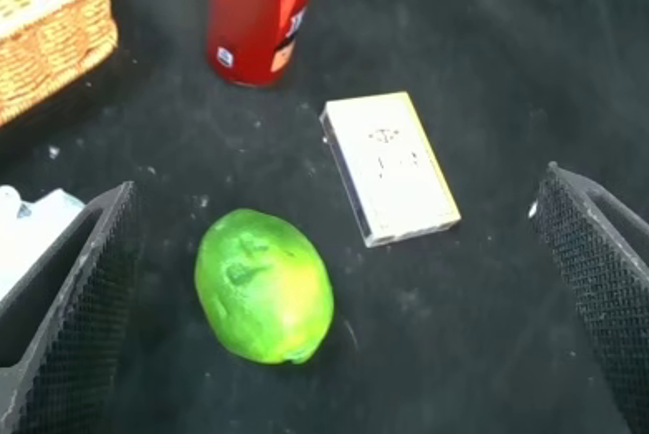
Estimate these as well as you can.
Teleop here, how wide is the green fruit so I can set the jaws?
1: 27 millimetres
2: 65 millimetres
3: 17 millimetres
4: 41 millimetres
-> 2
